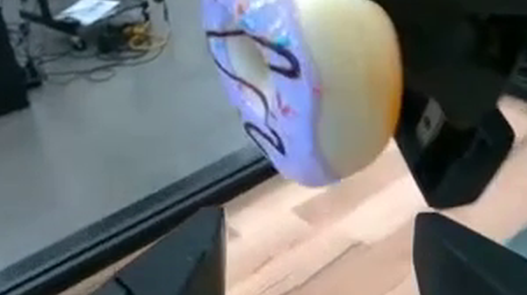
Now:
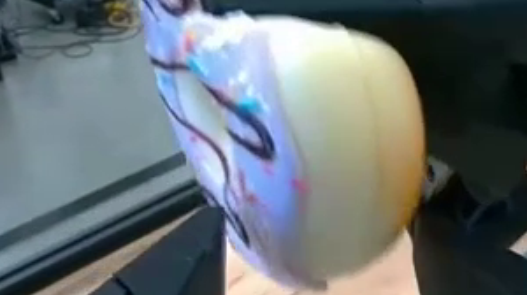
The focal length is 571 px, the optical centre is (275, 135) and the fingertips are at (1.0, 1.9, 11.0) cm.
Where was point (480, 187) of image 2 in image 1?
[455, 112]
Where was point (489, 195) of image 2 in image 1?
[463, 117]
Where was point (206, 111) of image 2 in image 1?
[249, 63]
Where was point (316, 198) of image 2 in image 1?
[328, 99]
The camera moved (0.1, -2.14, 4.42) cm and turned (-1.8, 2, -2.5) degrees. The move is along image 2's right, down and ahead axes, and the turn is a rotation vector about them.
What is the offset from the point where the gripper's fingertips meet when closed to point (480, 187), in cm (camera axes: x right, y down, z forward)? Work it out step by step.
Match in image 1: (455, 112)
Lens distortion: small
With the camera's turn undone = (455, 112) rotated by (1.8, -2, 2.5) degrees = (435, 102)
Shift in y = 102 − 187 = -85 px
Pixels from centre = 102 − 135 = -33 px
Depth = (focal length × move down − pixels from centre × move ahead) / shift = (571 × (-2.14) − (-33) × 4.42) / (-85) = (-1221.94 − (-145.86)) / (-85) = -1076.08 / (-85) = 12.7 cm
Right of the camera = (x − centre x) × depth / focal length = (480 − 275) × 12.7 / 571 = 4.6 cm
Down from the camera = (y − centre y) × depth / focal length = (187 − 135) × 12.7 / 571 = 1.2 cm
From the fingertips = (right, down, depth) − fingertips = (4.6, 1.2, 12.7) − (1.0, 1.9, 11.0) = (3.6, -0.7, 1.7) cm
Between the fingers? no
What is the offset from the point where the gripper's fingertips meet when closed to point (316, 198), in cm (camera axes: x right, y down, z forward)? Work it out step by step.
Match in image 1: (328, 99)
Lens distortion: small
With the camera's turn undone = (328, 99) rotated by (1.8, -2, 2.5) degrees = (310, 83)
Shift in y = 83 − 198 = -115 px
Pixels from centre = 83 − 135 = -52 px
Depth = (focal length × move down − pixels from centre × move ahead) / shift = (571 × (-2.14) − (-52) × 4.42) / (-115) = (-1221.94 − (-229.84)) / (-115) = -992.1 / (-115) = 8.6 cm
Right of the camera = (x − centre x) × depth / focal length = (316 − 275) × 8.6 / 571 = 0.6 cm
Down from the camera = (y − centre y) × depth / focal length = (198 − 135) × 8.6 / 571 = 0.9 cm
From the fingertips = (right, down, depth) − fingertips = (0.6, 0.9, 8.6) − (1.0, 1.9, 11.0) = (-0.4, -1.0, -2.4) cm
Between the fingers? maybe
